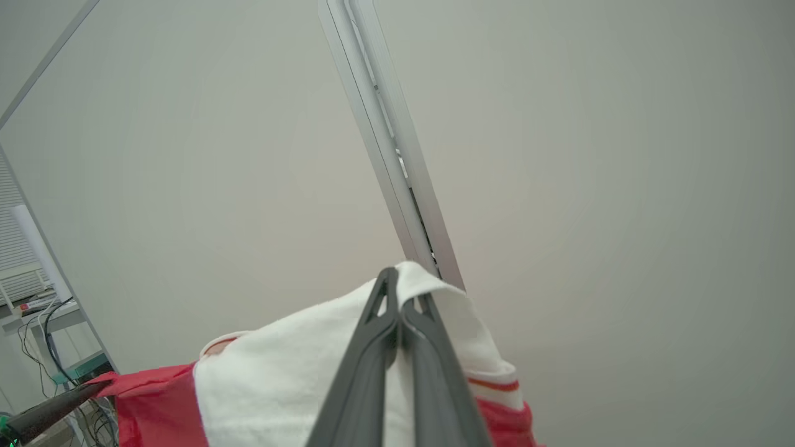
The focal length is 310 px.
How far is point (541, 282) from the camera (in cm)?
39.6
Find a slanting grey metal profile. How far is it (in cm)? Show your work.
Position in the image: (349, 17)
Edge pixels: (368, 152), (416, 136)
Apparent size = √((416 − 368)² + (152 − 136)²) = 51 px
Real size ≈ 7.2 cm
Distance from the camera = focal length × real size / apparent size = 310 × 7.2 / 51 = 43.8 cm
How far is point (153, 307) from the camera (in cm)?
75.8
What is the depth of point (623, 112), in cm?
31.4
